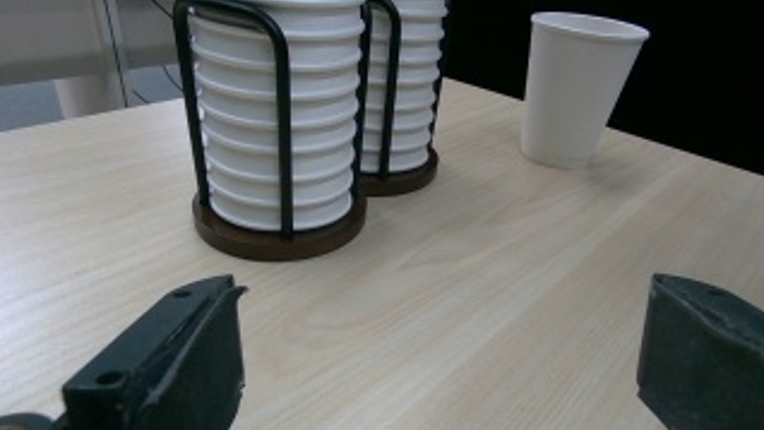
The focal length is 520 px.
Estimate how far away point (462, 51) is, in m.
0.775
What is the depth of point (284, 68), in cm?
23.5
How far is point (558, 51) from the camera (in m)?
0.386
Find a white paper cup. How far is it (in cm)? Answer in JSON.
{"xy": [582, 51], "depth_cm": 37.8}
